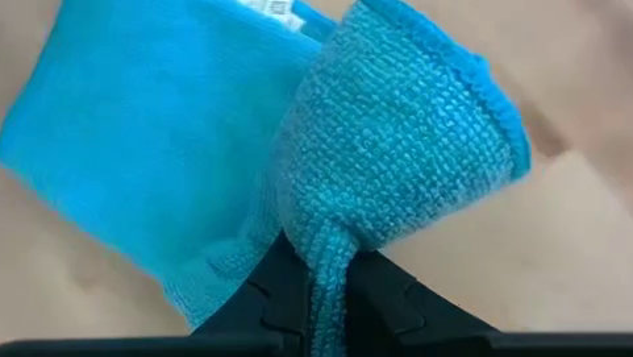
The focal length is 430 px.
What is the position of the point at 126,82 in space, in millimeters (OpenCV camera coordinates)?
(-67, -34, 146)

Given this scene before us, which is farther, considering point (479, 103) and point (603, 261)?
point (603, 261)

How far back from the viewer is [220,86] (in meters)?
0.14

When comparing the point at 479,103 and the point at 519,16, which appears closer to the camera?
the point at 479,103

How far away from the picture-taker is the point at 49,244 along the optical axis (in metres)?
0.16

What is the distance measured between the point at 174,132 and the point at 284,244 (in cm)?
7.5

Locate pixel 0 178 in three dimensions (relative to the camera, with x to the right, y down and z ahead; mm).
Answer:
(-124, 0, 159)

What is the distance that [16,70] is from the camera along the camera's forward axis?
6.35 inches

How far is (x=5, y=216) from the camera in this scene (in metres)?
0.16

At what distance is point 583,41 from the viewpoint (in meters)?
0.15

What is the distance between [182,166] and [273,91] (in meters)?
0.04

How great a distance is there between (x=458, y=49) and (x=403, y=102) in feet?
0.05

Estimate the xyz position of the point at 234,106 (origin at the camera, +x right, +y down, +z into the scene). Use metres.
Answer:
(-0.028, -0.025, 0.144)

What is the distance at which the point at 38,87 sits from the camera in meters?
0.15

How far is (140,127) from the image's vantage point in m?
0.15

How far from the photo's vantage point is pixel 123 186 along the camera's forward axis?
0.484 feet

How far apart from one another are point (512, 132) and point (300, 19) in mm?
91

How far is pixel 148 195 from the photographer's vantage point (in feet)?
0.48

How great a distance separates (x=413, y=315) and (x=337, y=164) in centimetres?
3.5

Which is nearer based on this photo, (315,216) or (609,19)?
(315,216)

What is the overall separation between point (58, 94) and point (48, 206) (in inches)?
1.70
